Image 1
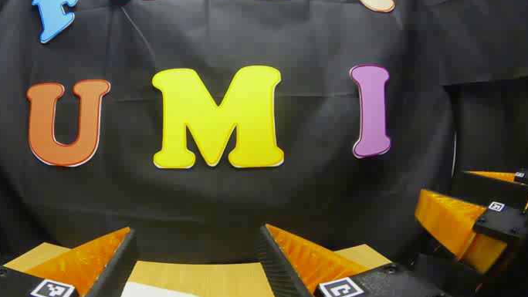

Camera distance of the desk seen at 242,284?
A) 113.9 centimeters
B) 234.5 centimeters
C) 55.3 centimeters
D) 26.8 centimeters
C
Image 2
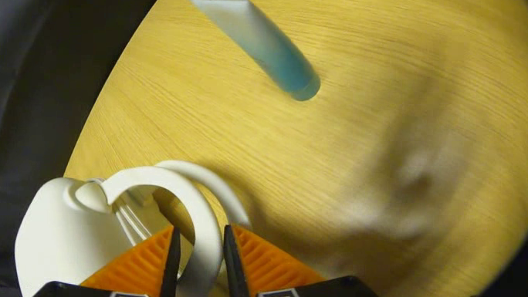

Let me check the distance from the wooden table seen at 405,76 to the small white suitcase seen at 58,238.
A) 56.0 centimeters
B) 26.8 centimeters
B
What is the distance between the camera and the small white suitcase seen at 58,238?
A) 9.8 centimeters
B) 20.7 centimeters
A
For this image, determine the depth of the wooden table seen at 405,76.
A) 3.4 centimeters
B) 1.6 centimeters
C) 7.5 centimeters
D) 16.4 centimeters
D
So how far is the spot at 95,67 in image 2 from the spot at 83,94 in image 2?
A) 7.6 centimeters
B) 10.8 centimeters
A
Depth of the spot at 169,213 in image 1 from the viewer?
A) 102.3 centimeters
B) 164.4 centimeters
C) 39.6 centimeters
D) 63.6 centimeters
D
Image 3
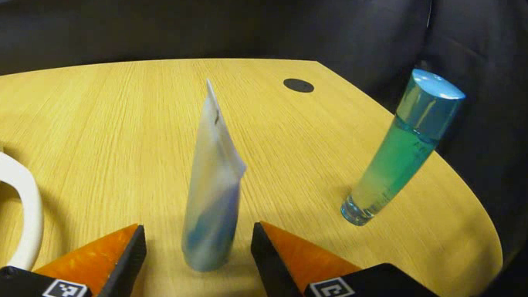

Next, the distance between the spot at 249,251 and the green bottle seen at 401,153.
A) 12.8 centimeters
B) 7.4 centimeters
A
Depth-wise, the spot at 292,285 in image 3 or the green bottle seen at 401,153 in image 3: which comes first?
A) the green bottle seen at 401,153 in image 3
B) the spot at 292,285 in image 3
B
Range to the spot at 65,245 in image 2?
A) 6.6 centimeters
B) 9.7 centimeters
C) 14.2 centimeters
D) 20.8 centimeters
B
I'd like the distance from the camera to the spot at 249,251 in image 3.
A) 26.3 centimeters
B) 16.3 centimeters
B
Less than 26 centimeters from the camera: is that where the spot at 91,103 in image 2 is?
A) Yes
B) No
B
